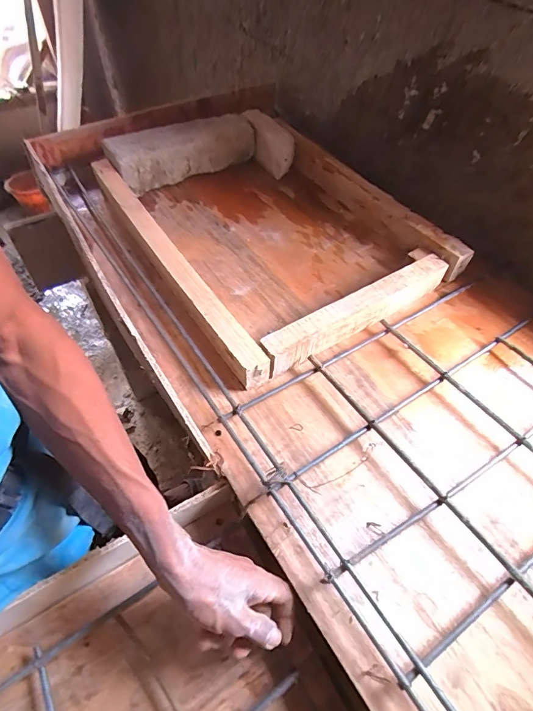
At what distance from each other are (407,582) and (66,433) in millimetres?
359

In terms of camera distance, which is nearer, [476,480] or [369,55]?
[476,480]

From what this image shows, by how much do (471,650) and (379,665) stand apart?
89mm

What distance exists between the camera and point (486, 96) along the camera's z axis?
0.63 m

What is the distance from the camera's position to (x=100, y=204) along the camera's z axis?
0.76 meters

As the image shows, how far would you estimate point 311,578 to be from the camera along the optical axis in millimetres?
401

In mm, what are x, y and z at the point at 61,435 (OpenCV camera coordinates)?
(-174, 68, 334)

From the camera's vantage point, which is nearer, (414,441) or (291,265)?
(414,441)

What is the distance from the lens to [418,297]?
0.62 meters

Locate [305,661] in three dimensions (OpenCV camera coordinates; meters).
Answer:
(0.041, 0.321, 0.413)

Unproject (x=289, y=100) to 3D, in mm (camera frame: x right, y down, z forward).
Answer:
(60, -670, 1036)

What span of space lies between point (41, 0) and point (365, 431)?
9.010ft

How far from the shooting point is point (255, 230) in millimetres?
746

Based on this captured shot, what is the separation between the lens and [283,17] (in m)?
0.95

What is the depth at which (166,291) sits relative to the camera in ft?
2.08

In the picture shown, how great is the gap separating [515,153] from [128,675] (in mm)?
863

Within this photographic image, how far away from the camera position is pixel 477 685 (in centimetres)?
35.4

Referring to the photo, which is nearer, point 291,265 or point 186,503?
point 186,503

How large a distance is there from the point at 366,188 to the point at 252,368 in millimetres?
479

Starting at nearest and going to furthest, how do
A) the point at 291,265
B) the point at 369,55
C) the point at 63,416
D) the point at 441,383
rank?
the point at 63,416
the point at 441,383
the point at 291,265
the point at 369,55

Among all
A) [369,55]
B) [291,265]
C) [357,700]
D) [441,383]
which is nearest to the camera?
[357,700]

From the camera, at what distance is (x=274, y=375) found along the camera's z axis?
0.53 metres

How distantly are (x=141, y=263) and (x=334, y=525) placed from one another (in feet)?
1.70
